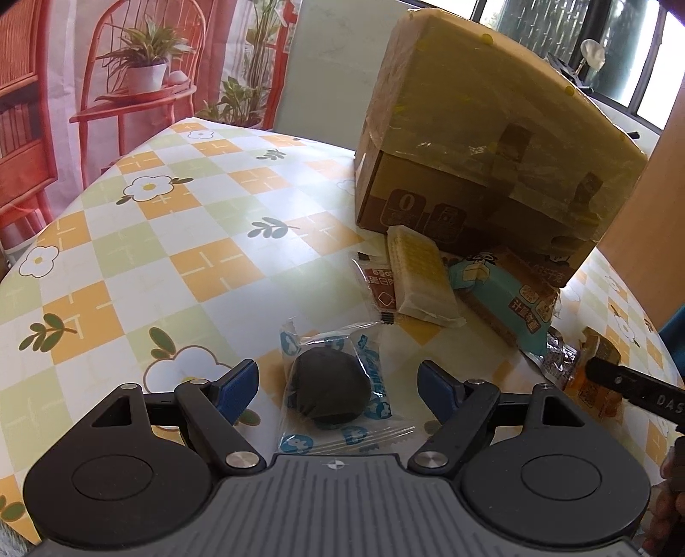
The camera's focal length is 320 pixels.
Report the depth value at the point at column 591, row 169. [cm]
23 cm

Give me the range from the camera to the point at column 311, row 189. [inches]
14 in

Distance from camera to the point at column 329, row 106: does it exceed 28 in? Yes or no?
yes

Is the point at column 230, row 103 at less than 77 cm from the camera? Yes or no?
no

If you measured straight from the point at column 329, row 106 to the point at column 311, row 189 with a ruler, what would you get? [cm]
137 cm

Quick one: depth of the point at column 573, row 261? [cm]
31 cm

